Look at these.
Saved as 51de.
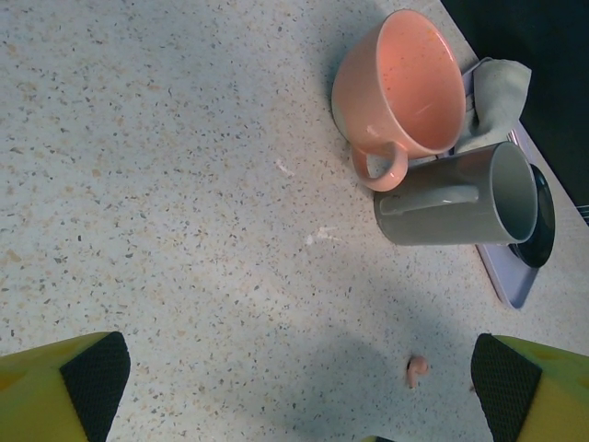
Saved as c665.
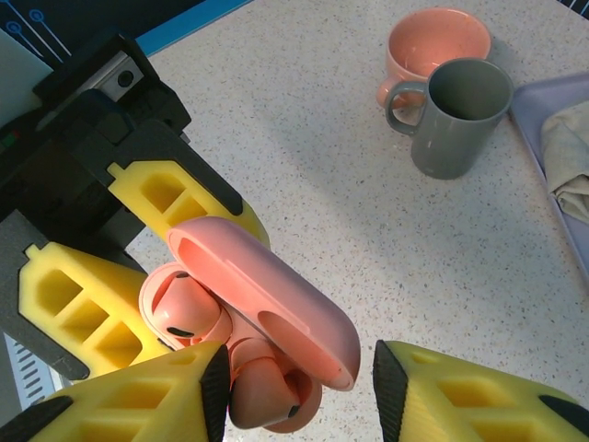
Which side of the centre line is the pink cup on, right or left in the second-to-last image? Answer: Right.
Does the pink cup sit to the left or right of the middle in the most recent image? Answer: Right.
